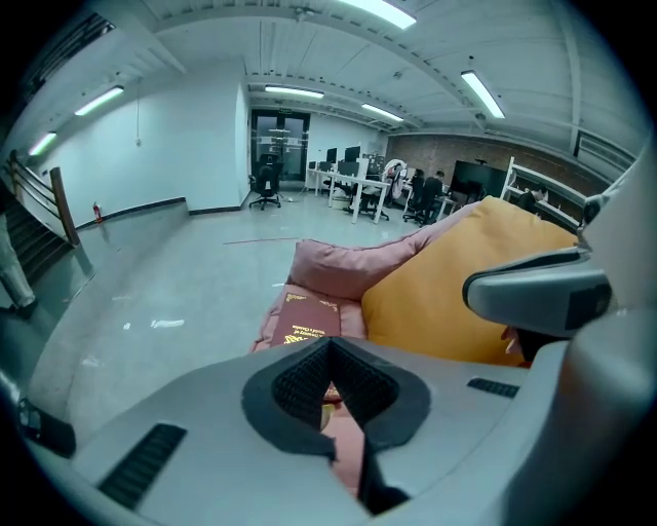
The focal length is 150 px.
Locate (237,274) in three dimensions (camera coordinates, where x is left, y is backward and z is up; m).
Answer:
(0.775, -1.202, -0.110)

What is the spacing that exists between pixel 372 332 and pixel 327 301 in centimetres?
19.3

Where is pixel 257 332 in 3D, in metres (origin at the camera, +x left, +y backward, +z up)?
(0.422, -0.818, -0.415)

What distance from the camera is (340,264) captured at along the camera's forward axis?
0.480 meters

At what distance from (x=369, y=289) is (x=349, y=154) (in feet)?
9.285

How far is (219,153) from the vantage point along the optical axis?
196.2cm

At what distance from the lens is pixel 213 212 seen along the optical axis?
242.0 cm

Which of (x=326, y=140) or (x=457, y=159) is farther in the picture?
(x=326, y=140)

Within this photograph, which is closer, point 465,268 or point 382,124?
point 465,268

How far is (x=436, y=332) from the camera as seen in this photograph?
219mm

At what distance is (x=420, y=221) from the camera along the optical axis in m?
3.448

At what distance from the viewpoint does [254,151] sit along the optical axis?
12.966 feet

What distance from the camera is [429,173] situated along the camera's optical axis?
143.16 inches

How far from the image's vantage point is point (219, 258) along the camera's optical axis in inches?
53.29

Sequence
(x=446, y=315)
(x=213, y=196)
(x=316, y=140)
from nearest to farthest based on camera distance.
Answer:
(x=446, y=315) → (x=213, y=196) → (x=316, y=140)

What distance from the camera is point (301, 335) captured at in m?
0.354

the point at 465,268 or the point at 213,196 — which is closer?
the point at 465,268

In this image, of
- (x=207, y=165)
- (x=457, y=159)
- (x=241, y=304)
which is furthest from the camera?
(x=457, y=159)

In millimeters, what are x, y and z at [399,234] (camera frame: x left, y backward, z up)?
(-1217, -2498, 468)

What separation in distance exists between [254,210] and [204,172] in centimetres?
113.5

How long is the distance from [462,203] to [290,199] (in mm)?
4152

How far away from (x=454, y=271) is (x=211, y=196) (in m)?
3.319

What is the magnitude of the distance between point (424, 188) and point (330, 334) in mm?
3668
